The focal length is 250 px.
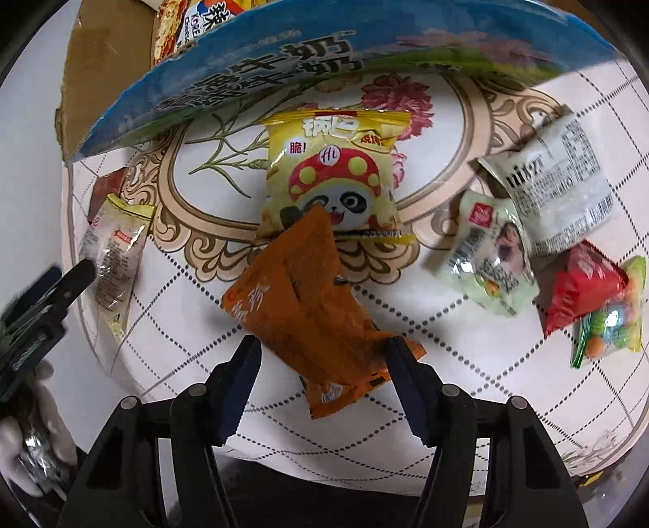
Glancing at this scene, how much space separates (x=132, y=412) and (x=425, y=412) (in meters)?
0.085

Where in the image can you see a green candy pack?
(612, 325)

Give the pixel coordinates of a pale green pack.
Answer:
(491, 260)

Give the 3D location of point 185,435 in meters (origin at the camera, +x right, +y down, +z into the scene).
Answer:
(-0.033, 0.037, 0.045)

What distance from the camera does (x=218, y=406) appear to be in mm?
61

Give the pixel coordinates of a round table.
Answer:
(506, 385)

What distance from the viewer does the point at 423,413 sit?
61mm

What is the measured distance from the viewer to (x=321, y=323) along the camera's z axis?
102 mm

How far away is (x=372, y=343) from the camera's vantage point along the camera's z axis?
0.104 meters

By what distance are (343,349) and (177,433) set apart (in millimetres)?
74

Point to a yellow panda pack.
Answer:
(328, 178)

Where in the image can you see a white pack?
(556,190)

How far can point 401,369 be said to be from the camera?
3.28 inches

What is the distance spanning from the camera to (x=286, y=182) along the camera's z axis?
0.138m

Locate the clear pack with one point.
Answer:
(113,255)

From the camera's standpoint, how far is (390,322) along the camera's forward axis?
13.1 centimetres

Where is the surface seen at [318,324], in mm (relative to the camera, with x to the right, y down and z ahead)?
(-3, 18, 102)

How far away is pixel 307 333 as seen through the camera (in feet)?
0.337
